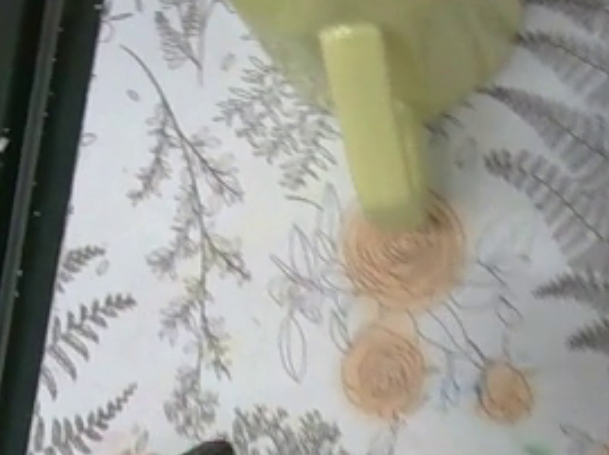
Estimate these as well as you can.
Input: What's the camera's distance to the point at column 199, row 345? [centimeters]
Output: Somewhere near 29.7 centimeters.
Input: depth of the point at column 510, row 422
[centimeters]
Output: Roughly 26.9 centimeters from the viewpoint.
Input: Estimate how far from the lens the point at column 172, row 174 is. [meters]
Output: Around 0.306 meters.
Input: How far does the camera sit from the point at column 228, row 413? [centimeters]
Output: About 29.2 centimeters from the camera.
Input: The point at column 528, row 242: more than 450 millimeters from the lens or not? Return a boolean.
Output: false
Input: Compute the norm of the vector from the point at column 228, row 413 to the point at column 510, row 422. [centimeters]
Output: Looks like 9.2 centimeters.
